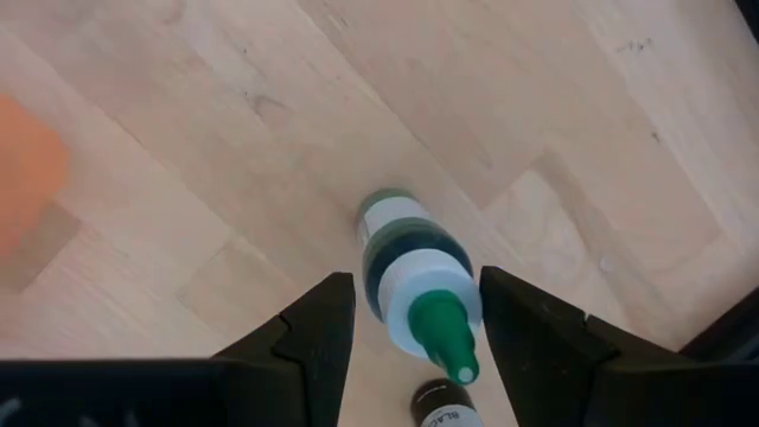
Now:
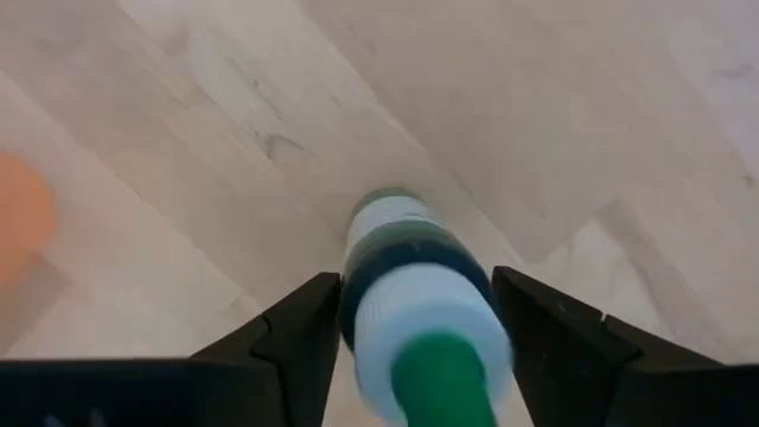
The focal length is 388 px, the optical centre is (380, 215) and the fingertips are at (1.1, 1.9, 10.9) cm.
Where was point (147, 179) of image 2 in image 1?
[150, 134]
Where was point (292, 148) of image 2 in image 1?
[277, 107]
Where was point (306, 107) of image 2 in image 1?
[289, 73]
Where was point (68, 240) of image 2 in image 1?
[79, 187]
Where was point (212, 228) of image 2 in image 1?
[208, 177]
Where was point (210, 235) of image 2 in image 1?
[206, 183]
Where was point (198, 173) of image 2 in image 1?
[195, 129]
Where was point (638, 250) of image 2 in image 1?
[568, 195]
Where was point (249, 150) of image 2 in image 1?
[240, 108]
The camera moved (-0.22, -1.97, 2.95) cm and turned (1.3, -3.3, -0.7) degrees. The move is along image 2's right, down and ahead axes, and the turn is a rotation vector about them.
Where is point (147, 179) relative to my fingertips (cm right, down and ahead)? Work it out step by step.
In image 1: (150, 134)
Lens distortion: small
Corrected for the turn = (150, 134) rotated by (-1.3, 3.3, 0.7) degrees = (181, 143)
Disparity in y = 143 − 179 = -36 px
Pixels from centre = 143 − 215 = -72 px
Depth = (focal length × move down − pixels from centre × move ahead) / disparity = (388 × (-1.97) − (-72) × 2.95) / (-36) = (-764.36 − (-212.4)) / (-36) = -551.96 / (-36) = 15.3 cm
Right of the camera = (x − centre x) × depth / focal length = (147 − 380) × 15.3 / 388 = -9.2 cm
Down from the camera = (y − centre y) × depth / focal length = (179 − 215) × 15.3 / 388 = -1.4 cm
From the fingertips = (right, down, depth) − fingertips = (-9.2, -1.4, 15.3) − (1.1, 1.9, 10.9) = (-10.3, -3.3, 4.4) cm
Between the fingers? no
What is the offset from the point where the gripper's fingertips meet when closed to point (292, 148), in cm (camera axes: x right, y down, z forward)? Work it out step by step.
In image 1: (277, 107)
Lens distortion: small
Corrected for the turn = (277, 107) rotated by (-1.3, 3.3, 0.7) degrees = (302, 117)
Disparity in y = 117 − 148 = -31 px
Pixels from centre = 117 − 215 = -98 px
Depth = (focal length × move down − pixels from centre × move ahead) / disparity = (388 × (-1.97) − (-98) × 2.95) / (-31) = (-764.36 − (-289.1)) / (-31) = -475.26 / (-31) = 15.3 cm
Right of the camera = (x − centre x) × depth / focal length = (292 − 380) × 15.3 / 388 = -3.5 cm
Down from the camera = (y − centre y) × depth / focal length = (148 − 215) × 15.3 / 388 = -2.6 cm
From the fingertips = (right, down, depth) − fingertips = (-3.5, -2.6, 15.3) − (1.1, 1.9, 10.9) = (-4.6, -4.5, 4.4) cm
Between the fingers? no
